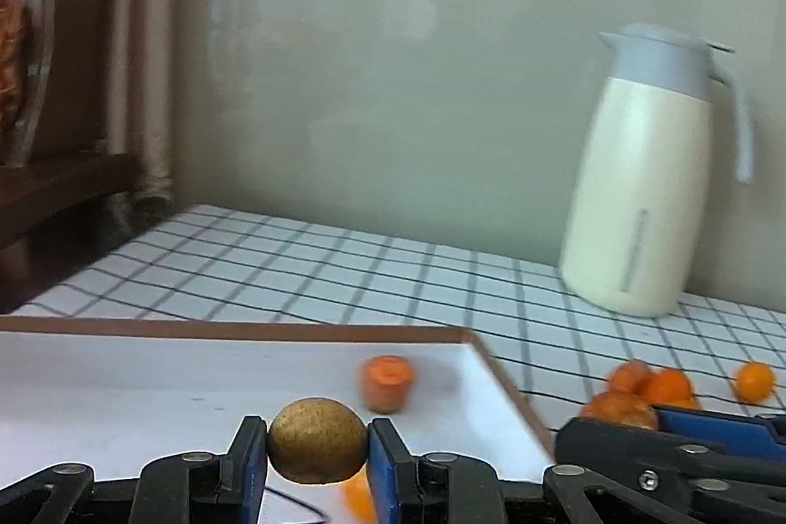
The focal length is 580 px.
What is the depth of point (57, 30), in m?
0.528
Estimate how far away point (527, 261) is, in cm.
60.7
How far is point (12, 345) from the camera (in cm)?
30.3
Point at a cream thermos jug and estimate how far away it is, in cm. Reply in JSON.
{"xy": [638, 199], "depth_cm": 45.5}
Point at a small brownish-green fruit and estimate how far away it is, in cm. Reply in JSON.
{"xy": [316, 441], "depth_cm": 13.2}
